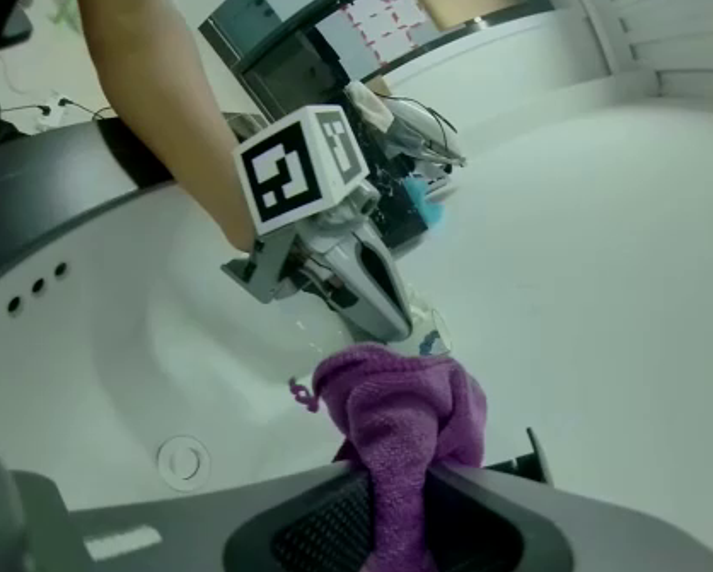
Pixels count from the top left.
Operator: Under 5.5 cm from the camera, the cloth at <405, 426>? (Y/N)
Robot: N
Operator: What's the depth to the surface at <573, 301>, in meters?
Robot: 0.312
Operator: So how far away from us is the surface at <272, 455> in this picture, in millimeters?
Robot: 267
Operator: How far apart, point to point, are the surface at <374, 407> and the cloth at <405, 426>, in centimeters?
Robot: 1.3
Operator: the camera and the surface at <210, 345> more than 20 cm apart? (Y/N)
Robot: Y
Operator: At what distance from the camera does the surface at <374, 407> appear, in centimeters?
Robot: 8.6
